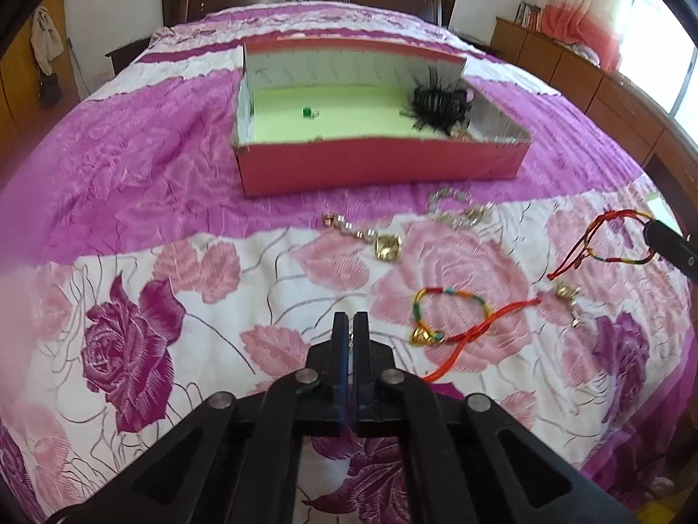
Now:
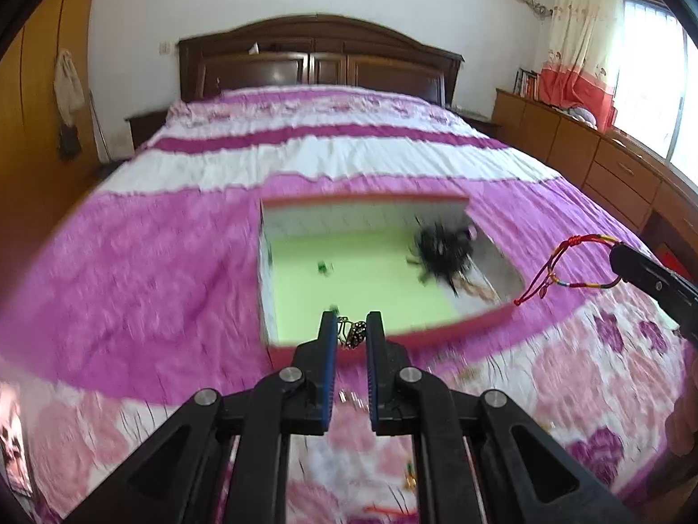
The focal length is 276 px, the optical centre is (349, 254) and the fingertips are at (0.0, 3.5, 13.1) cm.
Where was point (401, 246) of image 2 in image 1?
[393, 102]
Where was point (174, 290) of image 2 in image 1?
[146, 144]
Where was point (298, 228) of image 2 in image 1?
[283, 76]
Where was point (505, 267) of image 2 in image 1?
[505, 125]
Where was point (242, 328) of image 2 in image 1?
[215, 162]
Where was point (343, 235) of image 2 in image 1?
[331, 87]
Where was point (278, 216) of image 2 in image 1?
[261, 59]
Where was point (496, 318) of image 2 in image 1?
[501, 161]
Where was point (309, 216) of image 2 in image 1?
[294, 59]
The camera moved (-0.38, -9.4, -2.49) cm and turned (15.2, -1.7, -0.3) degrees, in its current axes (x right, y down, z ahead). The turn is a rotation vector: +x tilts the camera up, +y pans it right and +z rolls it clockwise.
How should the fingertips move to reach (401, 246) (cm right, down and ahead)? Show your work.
Match in image 1: (393, 102)
Lens distortion: too large to triangulate
Estimated depth ≈ 37.0 cm
Right of the camera = (x - centre x) * depth / focal length = (401 - 349) * 37.0 / 276 = 7.0 cm
Down from the camera = (y - centre y) * depth / focal length = (246 - 254) * 37.0 / 276 = -1.1 cm
Offset = (right, down, depth) - fingertips = (7.0, -1.1, 37.0) - (0.0, 3.5, 13.1) = (7.0, -4.6, 23.9) cm
Between the fingers? no
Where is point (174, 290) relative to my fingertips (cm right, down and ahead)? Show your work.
Match in image 1: (146, 144)
Lens distortion: too large to triangulate
Estimated depth ≈ 26.0 cm
Right of the camera ≈ -19.5 cm
Down from the camera ≈ 4.0 cm
Offset = (right, down, depth) - fingertips = (-19.5, 4.0, 26.0) - (0.0, 3.5, 13.1) = (-19.5, 0.5, 12.9) cm
Between the fingers? no
